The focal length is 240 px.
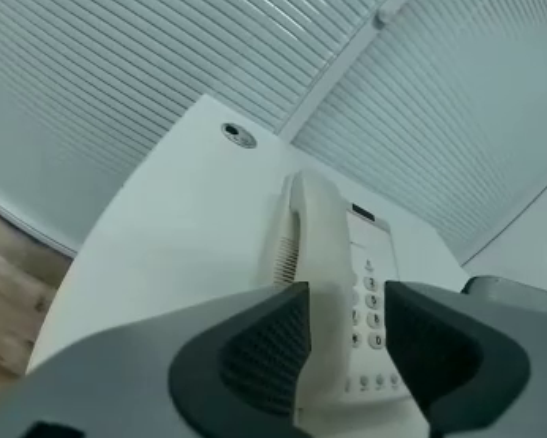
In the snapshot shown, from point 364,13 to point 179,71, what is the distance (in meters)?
0.391

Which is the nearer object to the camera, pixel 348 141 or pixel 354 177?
pixel 348 141

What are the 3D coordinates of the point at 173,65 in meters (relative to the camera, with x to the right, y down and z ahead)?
(-0.220, -0.290, 0.427)

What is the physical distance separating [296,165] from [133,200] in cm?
31.1

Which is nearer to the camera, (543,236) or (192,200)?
(192,200)

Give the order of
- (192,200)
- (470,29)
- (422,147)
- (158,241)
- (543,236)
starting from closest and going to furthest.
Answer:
(158,241) → (192,200) → (470,29) → (422,147) → (543,236)

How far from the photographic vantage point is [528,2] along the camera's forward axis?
206 millimetres

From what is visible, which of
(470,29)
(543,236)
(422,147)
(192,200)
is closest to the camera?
(192,200)

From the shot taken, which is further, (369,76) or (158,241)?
(369,76)

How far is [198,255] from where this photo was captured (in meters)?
0.225

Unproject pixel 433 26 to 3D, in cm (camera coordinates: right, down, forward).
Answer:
(32.0, -41.1, 32.1)

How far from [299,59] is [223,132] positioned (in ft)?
0.702

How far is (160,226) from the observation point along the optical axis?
8.70 inches

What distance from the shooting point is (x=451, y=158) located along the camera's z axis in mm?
554

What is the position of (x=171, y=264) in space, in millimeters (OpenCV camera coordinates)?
(-84, 38, 205)

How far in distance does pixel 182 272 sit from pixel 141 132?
0.457 metres

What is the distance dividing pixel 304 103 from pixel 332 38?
146 millimetres

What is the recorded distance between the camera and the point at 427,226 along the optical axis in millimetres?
693

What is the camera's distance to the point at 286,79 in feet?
1.433

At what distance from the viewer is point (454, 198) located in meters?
0.661

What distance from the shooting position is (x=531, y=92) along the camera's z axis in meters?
0.371

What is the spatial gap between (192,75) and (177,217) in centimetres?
35.4

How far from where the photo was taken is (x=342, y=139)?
528 mm
